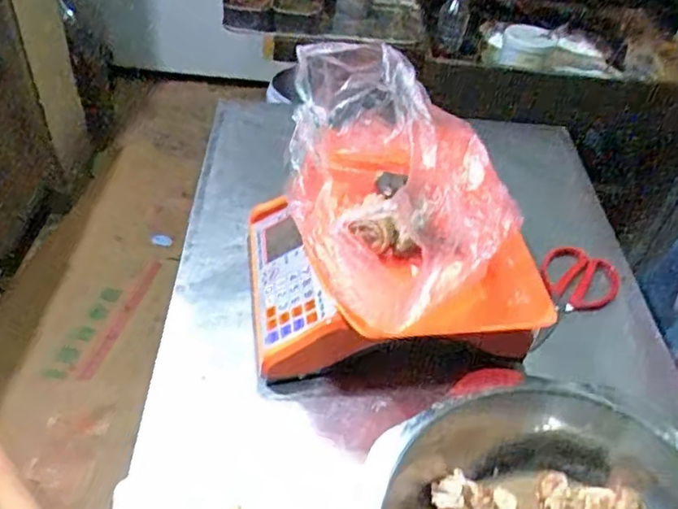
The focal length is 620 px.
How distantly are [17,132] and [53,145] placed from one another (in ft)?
0.642

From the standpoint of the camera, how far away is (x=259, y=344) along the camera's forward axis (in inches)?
26.22

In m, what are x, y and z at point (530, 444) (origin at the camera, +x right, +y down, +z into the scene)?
(0.186, 0.185, 0.602)

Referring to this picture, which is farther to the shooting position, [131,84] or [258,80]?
[258,80]

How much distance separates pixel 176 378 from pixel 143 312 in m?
1.242

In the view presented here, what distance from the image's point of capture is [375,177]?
72.7cm

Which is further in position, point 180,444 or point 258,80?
point 258,80

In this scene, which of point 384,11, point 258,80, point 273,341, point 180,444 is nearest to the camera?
point 180,444

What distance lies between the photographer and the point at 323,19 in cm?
140.1

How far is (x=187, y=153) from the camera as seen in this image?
2.384 meters

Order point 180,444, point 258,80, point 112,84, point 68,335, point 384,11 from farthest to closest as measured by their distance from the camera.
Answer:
point 258,80
point 112,84
point 68,335
point 384,11
point 180,444

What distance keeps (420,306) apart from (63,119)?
1739 mm

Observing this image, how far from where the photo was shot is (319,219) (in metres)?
0.638

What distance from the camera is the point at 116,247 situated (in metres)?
1.955

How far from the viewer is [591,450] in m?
0.583

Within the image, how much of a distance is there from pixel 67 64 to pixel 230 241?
4.583 feet

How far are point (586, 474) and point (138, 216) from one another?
5.672ft

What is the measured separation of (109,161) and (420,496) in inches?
73.07

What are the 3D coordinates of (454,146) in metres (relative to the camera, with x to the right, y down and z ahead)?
(0.115, -0.108, 0.619)

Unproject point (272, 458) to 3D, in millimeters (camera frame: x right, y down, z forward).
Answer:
(-65, 201, 608)

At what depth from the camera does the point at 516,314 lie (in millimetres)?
636

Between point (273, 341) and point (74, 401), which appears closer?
point (273, 341)

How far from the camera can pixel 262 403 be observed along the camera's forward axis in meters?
0.656
